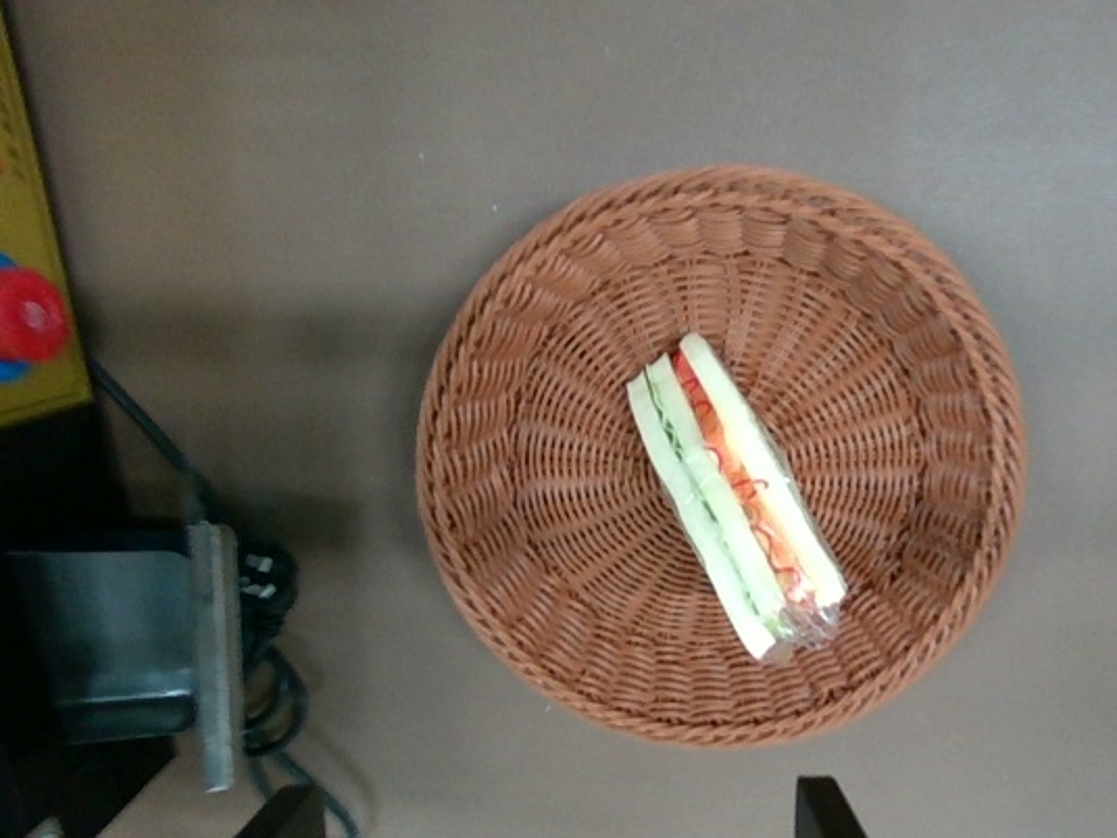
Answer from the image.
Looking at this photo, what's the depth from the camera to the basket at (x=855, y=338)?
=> 40.3 cm.
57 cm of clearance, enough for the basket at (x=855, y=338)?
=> Yes.
